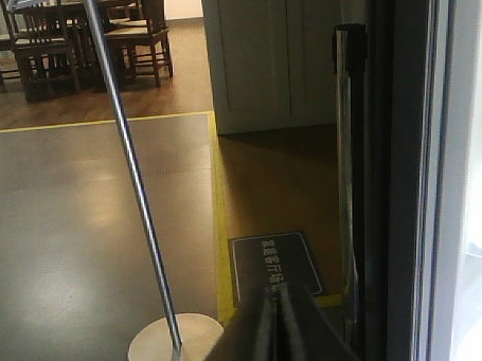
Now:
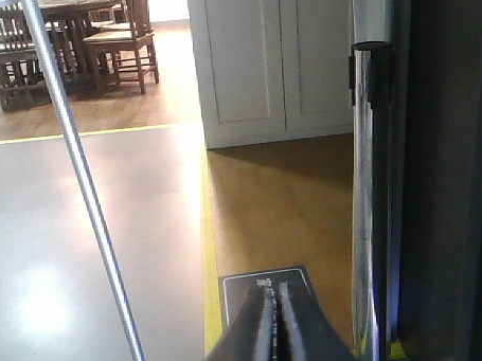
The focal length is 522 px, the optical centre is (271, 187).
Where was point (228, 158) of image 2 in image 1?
[237, 142]
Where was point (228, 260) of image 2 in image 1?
[236, 226]
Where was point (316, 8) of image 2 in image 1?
[319, 5]
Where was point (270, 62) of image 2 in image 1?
[277, 55]
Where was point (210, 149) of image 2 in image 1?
[220, 135]
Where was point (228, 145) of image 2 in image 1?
[237, 131]
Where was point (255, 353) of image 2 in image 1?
on the gripper
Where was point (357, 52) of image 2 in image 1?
[338, 32]
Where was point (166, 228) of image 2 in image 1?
[181, 200]
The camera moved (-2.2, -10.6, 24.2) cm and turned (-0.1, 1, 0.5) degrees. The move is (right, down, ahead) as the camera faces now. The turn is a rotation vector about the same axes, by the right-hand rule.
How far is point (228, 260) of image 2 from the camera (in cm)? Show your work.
Same point in image 1: (236, 226)
Lens distortion: small
Without the rotation = (236, 226) rotated by (0.1, -1, -0.5) degrees = (227, 225)
Disparity in y = 225 - 260 = -35 px
Pixels from centre = 225 - 187 = 38 px
Depth = (focal length * move down - pixels from centre * move ahead) / disparity = (522 * (-10.6) - 38 * 24.2) / (-35) = (-5533.2 - 919.6) / (-35) = -6452.8 / (-35) = 184.4 cm
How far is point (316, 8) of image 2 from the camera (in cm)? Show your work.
Same point in image 1: (319, 5)
Lens distortion: small
Without the rotation = (319, 5) rotated by (0.1, -1, -0.5) degrees = (308, 4)
Disparity in x = 308 - 316 = -8 px, too small to triangulate
Depth by eye ~ 275.2 cm
